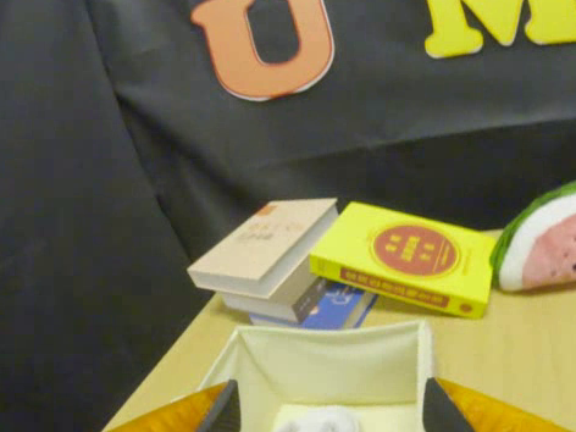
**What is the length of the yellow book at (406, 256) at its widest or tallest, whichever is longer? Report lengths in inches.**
About 10.4 inches, I think.

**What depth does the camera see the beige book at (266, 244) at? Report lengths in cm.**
About 64.4 centimeters from the camera.

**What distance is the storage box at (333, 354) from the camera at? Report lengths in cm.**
The camera is 34.5 centimeters from the storage box at (333, 354).

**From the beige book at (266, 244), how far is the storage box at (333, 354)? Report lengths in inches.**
Approximately 13.1 inches.

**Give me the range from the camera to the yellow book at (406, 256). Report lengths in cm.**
Maybe 56.7 centimeters.

